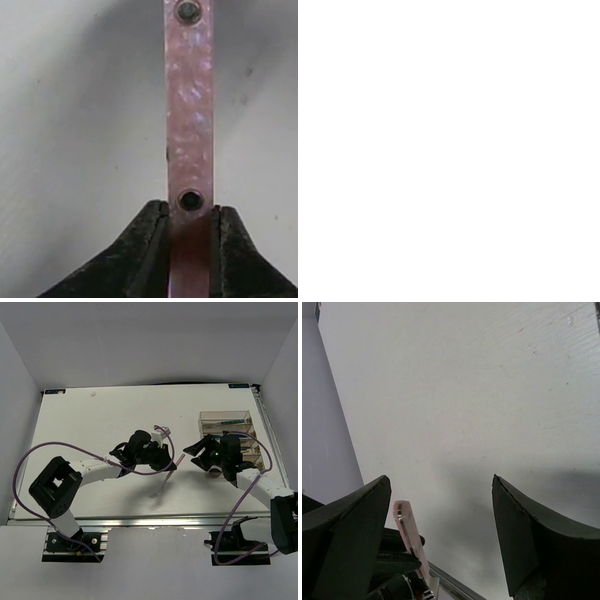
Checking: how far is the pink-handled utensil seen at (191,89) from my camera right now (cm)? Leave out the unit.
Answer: 13.7
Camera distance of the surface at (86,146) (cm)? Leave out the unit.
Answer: 24.9
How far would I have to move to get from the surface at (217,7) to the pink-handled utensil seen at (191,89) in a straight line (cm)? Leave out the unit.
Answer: 16.8
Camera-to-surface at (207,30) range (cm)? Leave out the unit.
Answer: 13.5
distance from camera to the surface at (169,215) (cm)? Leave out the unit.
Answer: 13.7
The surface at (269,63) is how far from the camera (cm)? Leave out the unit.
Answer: 31.1
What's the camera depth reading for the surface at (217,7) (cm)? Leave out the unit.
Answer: 29.2
